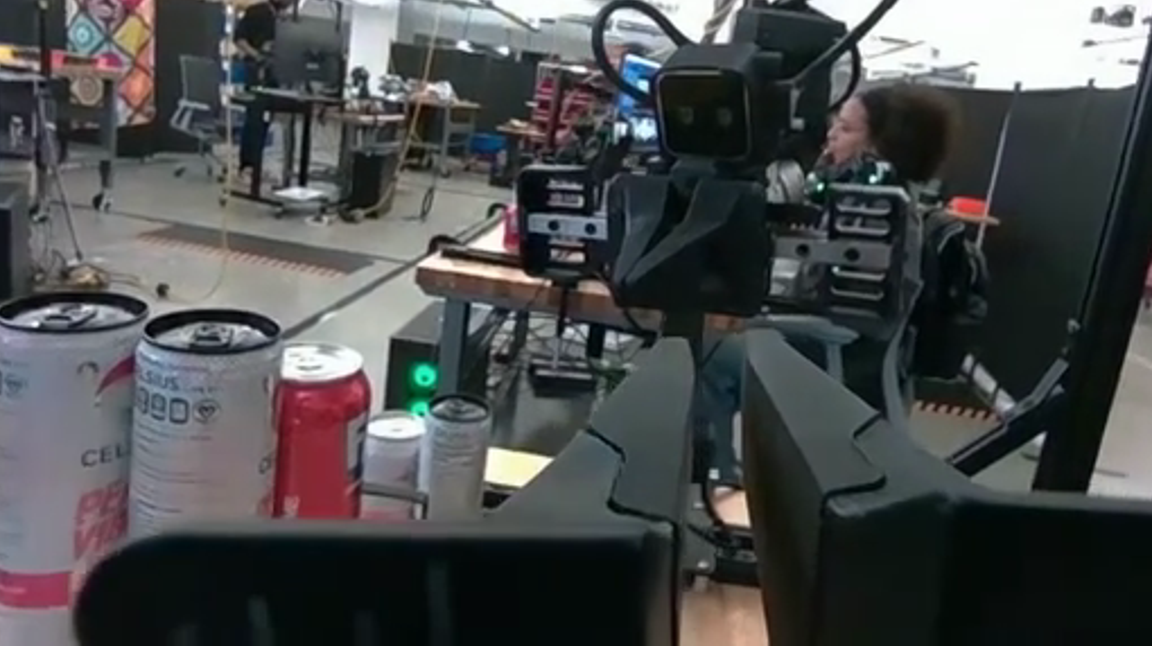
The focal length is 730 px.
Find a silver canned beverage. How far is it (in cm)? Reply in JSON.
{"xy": [459, 418], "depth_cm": 60.1}
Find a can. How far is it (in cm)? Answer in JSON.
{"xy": [64, 337], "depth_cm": 29.8}
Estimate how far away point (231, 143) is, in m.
5.157
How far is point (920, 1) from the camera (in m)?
5.031
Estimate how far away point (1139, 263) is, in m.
0.613
